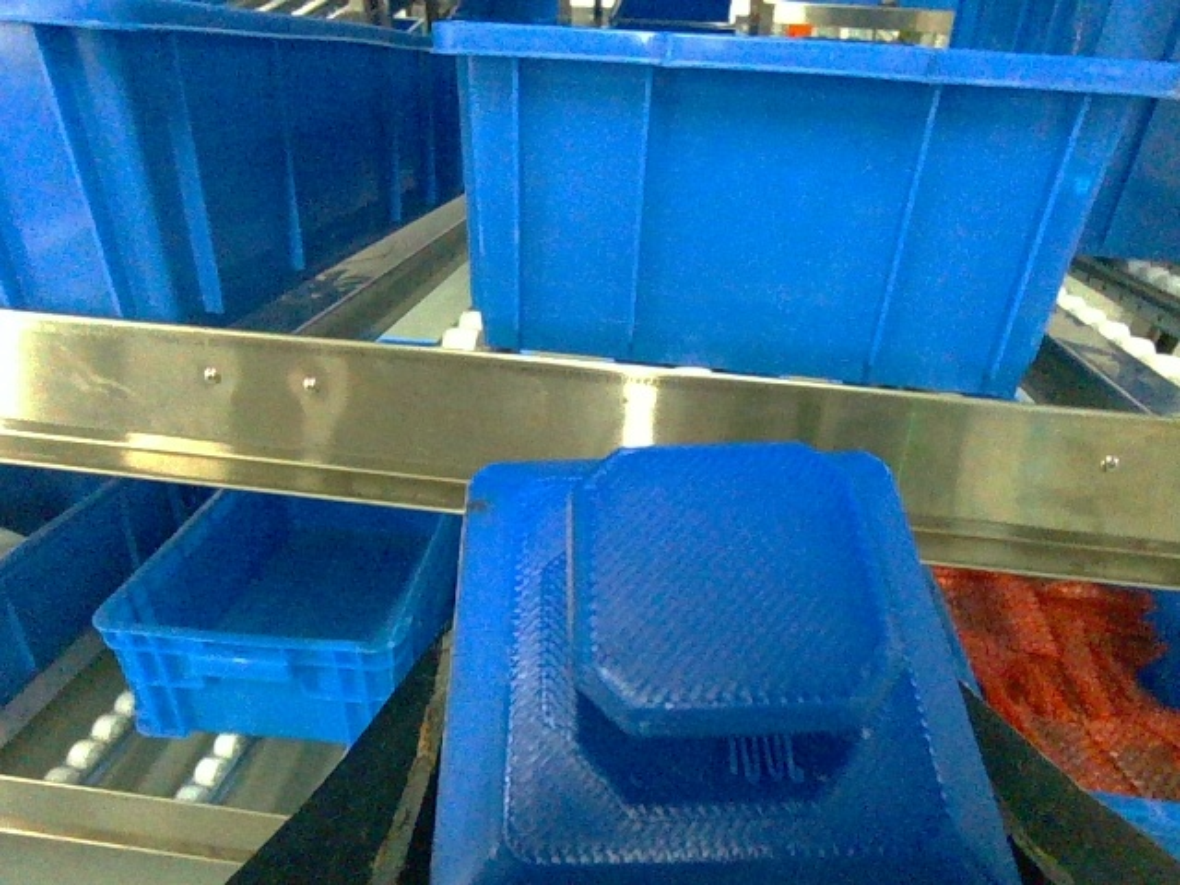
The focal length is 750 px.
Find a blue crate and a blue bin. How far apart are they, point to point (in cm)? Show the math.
Blue crate: pixel (198, 152), depth ≈ 39.1 cm
Blue bin: pixel (858, 212), depth ≈ 36.5 cm
Offset across the image ≈ 34.2 cm
Depth offset = 39.1 - 36.5 = 2.6 cm
Total distance = √(offset across the image² + depth offset²) = √(34.2² + 2.6²) = 34.3 cm
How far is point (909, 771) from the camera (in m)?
0.062
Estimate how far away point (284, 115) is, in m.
0.463
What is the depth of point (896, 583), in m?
0.067
